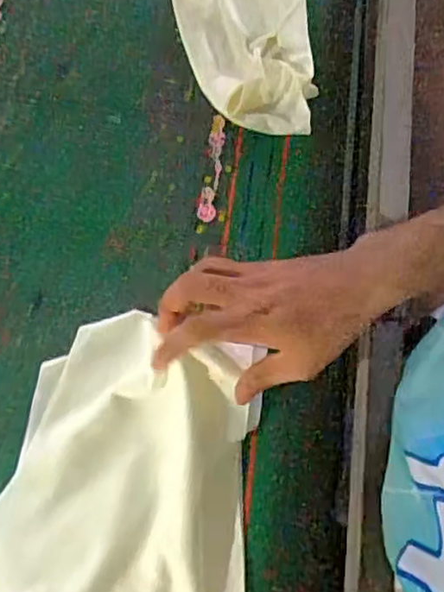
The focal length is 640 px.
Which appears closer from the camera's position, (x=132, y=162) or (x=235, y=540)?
(x=235, y=540)

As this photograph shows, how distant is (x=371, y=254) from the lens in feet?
1.543

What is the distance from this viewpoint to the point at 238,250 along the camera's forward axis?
0.604 m

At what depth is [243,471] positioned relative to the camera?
0.550 m

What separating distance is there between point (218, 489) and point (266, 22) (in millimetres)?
451

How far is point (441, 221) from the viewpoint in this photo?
0.461 m

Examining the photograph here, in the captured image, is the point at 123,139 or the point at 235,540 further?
the point at 123,139

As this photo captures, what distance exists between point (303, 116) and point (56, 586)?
43.9cm

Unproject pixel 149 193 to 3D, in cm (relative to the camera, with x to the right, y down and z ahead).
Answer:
(-6.8, -9.7, 59.6)

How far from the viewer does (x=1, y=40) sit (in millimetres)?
662

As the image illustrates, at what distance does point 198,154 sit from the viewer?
60.5cm

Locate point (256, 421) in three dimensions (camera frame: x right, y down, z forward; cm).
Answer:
(2.9, 10.0, 55.0)

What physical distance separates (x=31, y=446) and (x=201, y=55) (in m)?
0.394

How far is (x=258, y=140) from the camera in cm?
60.0

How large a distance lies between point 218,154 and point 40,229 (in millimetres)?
181

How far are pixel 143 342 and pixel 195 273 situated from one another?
0.315 ft

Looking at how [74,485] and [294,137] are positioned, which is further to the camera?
[294,137]

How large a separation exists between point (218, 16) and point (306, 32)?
9.4cm

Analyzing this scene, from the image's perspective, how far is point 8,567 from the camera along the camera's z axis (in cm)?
53.9

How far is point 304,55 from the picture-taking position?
0.604m

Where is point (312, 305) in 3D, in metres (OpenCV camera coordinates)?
(0.065, 0.005, 0.460)
